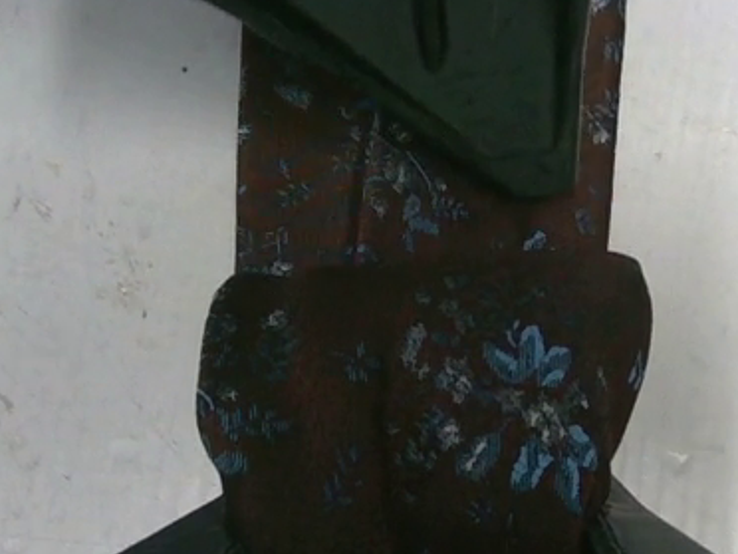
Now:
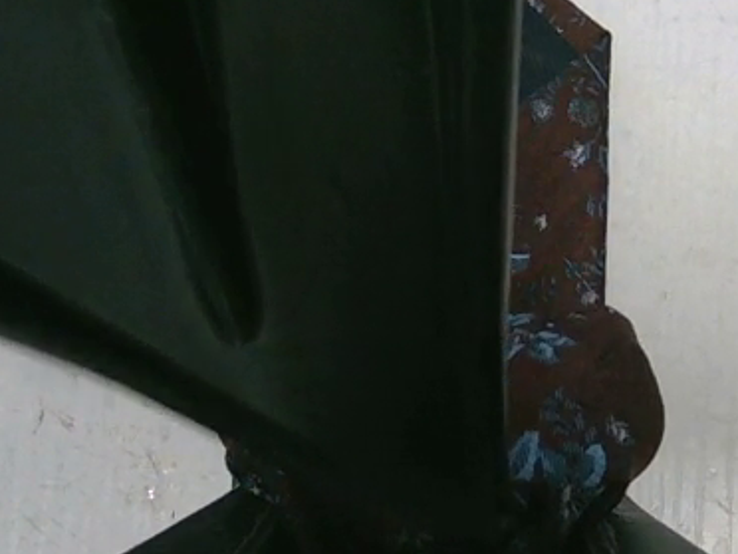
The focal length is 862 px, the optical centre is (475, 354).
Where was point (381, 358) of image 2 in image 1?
moved
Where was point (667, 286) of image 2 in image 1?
[662, 148]
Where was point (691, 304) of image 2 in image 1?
[684, 168]
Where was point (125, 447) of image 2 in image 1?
[102, 243]
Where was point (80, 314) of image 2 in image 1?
moved
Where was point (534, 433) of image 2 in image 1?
moved
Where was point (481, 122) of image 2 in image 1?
moved
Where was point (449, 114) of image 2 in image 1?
moved
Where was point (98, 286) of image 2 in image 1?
moved
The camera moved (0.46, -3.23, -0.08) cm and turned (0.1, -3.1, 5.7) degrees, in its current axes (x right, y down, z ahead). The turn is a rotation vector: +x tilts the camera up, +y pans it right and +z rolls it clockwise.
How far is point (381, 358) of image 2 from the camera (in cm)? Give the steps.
In image 1: it moved, so can't triangulate
Depth: about 7.9 cm
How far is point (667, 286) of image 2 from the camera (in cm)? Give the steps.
In image 1: (662, 148)
Lens distortion: small
With the camera's turn undone = (662, 148) rotated by (-0.1, 3.1, -5.7) degrees = (690, 127)
Disparity in y = 127 - 286 = -159 px
Pixels from centre = 127 - 354 = -227 px
Depth = (focal length * move down - pixels from centre * move ahead) / disparity = (862 * (-3.23) - (-227) * (-0.08)) / (-159) = (-2784.26 - 18.16) / (-159) = -2802.42 / (-159) = 17.6 cm
